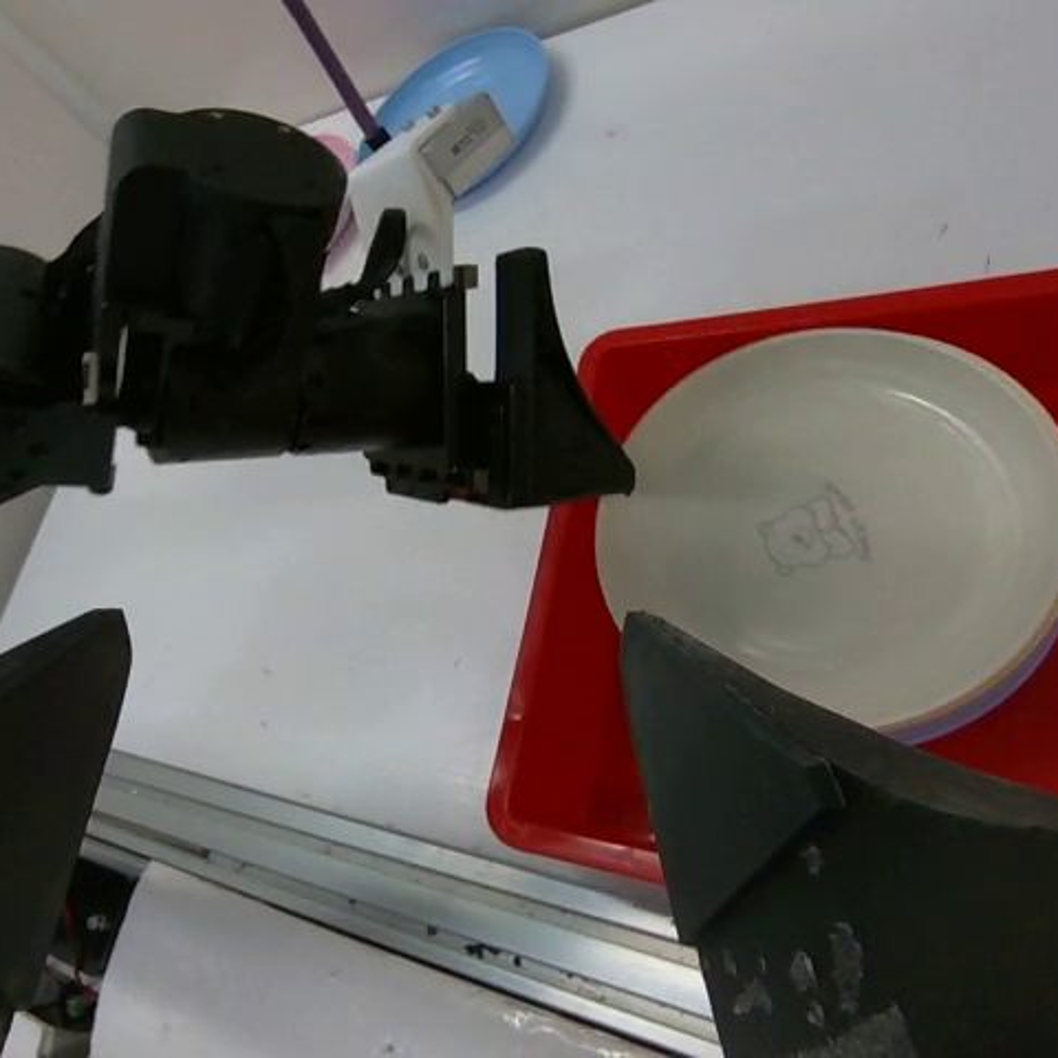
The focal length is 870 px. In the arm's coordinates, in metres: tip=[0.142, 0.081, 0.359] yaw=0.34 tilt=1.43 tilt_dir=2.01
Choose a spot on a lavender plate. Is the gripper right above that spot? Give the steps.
Lavender plate: pixel (995, 697)
Spot straight below the gripper: (813, 878)
Error right in the image ≈ 0.092 m
Error up in the image ≈ 0.057 m
Image right, in the arm's axes = (cos(yaw), sin(yaw)) = (cos(0.34), sin(0.34)) = (0.943, 0.333)
Image up, in the arm's axes = (-sin(yaw), cos(yaw)) = (-0.333, 0.943)
Move = error right * image right + error up * image up = 0.092 * (0.943, 0.333) + 0.057 * (-0.333, 0.943) = (0.068, 0.084) m
New position = tip + move = (0.142, 0.081) + (0.068, 0.084) = (0.210, 0.165) m
Length of the move = sqrt(0.068^2 + 0.084^2) = 0.108 m
Lined up (within 0.02 m)? 0.108 >= 0.02, so no
